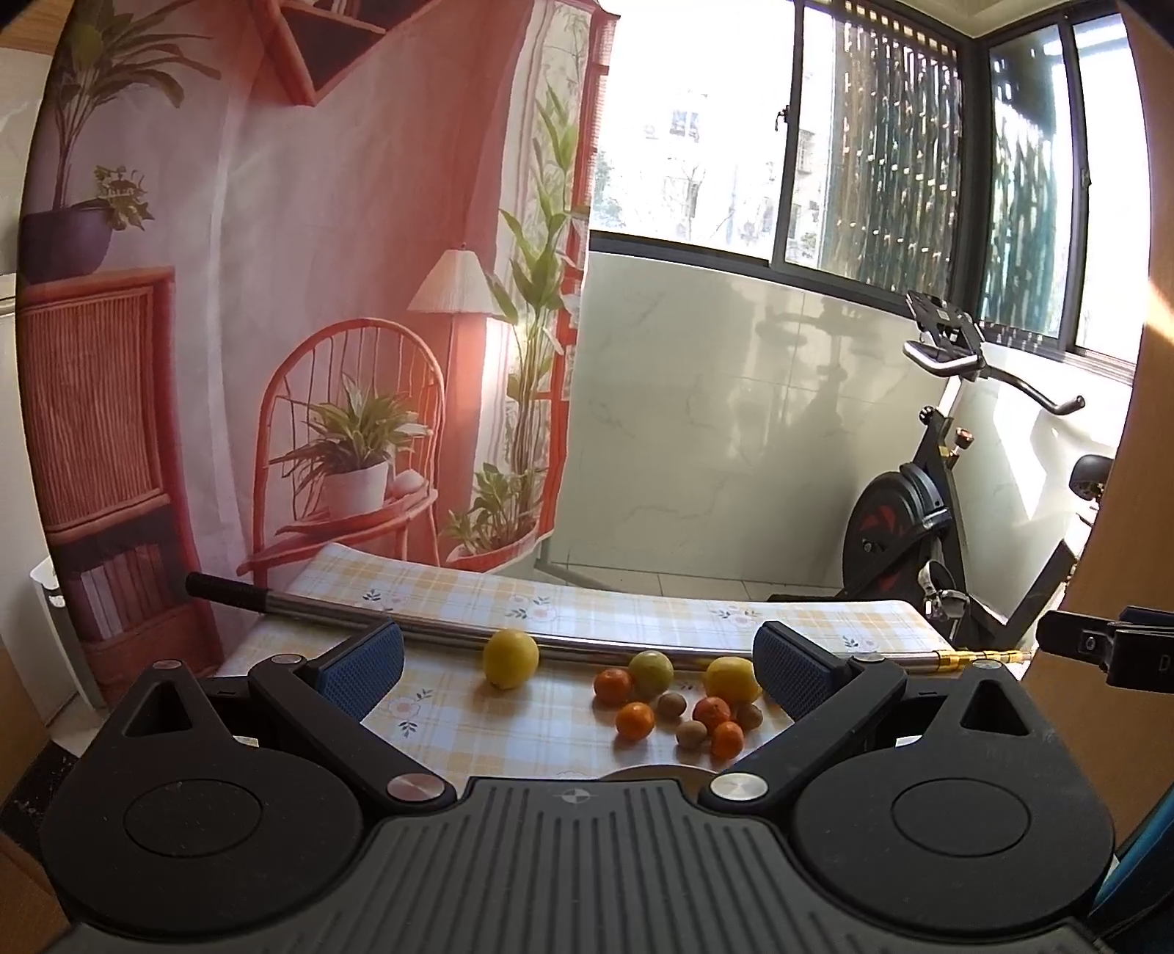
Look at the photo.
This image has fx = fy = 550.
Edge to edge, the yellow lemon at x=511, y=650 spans 5.6 centimetres.
